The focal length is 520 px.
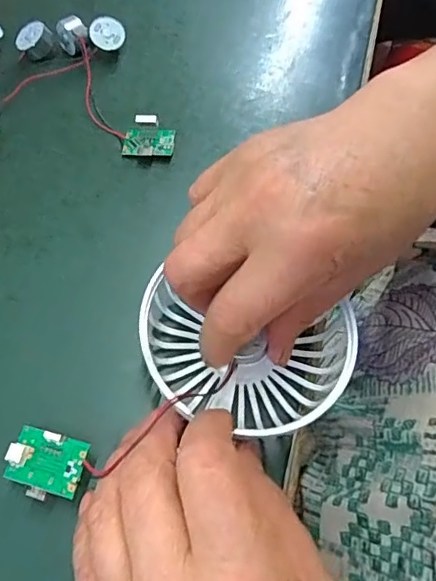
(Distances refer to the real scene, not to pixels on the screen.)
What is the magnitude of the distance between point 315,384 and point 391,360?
109 millimetres

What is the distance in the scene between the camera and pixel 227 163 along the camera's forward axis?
0.718 feet

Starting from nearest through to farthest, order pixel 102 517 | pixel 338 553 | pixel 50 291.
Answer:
pixel 102 517, pixel 50 291, pixel 338 553

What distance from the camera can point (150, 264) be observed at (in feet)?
0.890

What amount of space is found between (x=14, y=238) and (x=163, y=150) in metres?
0.099

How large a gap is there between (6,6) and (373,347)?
365mm

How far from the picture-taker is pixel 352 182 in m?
0.192

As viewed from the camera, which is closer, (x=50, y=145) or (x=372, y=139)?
(x=372, y=139)

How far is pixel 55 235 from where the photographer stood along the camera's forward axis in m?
0.274

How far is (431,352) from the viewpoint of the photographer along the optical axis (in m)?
0.311

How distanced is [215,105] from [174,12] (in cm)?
10.1

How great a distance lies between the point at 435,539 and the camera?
0.262 metres

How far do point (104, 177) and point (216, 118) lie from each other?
84 mm

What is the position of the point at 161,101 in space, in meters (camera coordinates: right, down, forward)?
(-0.037, -0.124, 0.321)

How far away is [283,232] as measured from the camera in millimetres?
185

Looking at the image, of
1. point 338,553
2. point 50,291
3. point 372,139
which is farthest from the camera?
point 338,553

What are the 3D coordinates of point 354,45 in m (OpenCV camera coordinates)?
(0.098, -0.176, 0.356)

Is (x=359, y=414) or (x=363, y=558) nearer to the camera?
(x=363, y=558)

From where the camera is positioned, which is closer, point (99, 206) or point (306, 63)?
point (99, 206)

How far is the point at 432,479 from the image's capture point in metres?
0.275

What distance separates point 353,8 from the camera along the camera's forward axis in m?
0.373

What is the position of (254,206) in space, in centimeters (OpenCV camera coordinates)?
(1.3, -3.2, 19.0)

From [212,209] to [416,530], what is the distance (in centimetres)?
18.5
